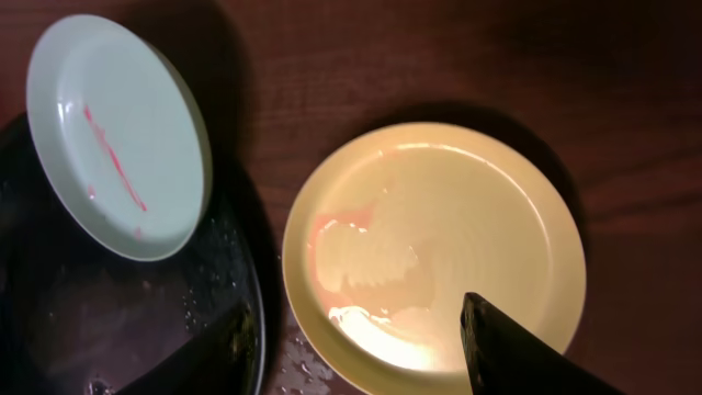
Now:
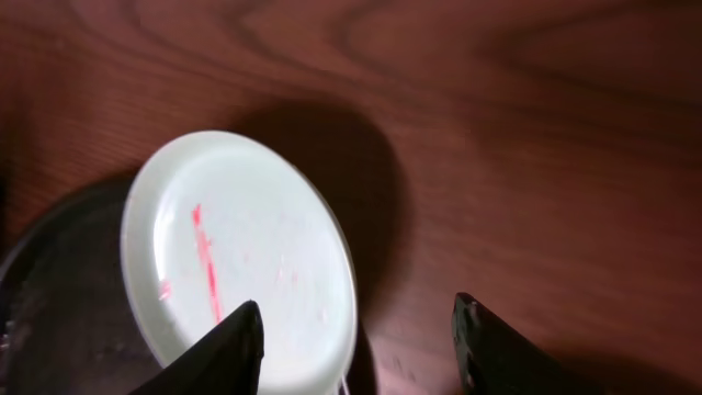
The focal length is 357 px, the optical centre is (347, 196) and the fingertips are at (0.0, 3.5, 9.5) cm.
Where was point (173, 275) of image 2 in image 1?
[90, 169]
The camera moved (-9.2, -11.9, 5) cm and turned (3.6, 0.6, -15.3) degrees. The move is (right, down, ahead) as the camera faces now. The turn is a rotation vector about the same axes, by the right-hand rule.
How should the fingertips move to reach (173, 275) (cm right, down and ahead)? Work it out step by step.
Match in image 1: (90, 169)
Lens distortion: small
Corrected for the turn = (90, 169) rotated by (-3.6, -0.6, 15.3) degrees = (100, 124)
Parallax in y = 124 - 275 = -151 px
Pixels from centre = 124 - 196 = -72 px
Depth = (focal length · move down - pixels from centre · move ahead) / parallax = (357 · (-11.9) - (-72) · 5) / (-151) = (-4248.3 - (-360)) / (-151) = -3888.3 / (-151) = 25.8 cm
Right of the camera ≈ -12.7 cm
Down from the camera ≈ 5.8 cm
From the fingertips = (right, down, depth) - fingertips = (-12.7, 5.8, 25.8) - (0.0, 3.5, 9.5) = (-12.7, 2.3, 16.3) cm
Between the fingers? no
